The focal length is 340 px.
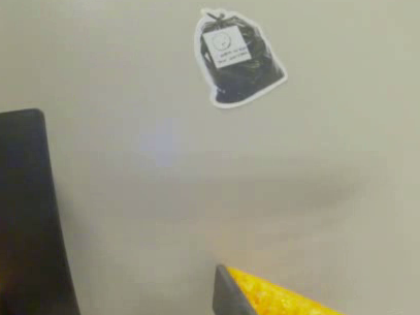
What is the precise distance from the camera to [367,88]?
0.192 metres

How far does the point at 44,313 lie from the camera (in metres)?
0.114

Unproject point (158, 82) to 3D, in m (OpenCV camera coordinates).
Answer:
(-0.024, -0.042, 0.161)

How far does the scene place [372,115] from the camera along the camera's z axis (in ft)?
0.630

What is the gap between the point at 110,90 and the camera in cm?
15.5

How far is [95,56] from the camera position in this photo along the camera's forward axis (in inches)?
6.02

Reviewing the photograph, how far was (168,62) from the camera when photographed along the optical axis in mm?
162

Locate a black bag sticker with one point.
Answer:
(237, 58)

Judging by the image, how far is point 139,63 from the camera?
158 mm

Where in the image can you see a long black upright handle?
[29, 239]

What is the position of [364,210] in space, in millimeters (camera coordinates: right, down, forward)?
(95, 37, 189)

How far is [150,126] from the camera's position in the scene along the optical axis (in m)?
0.159
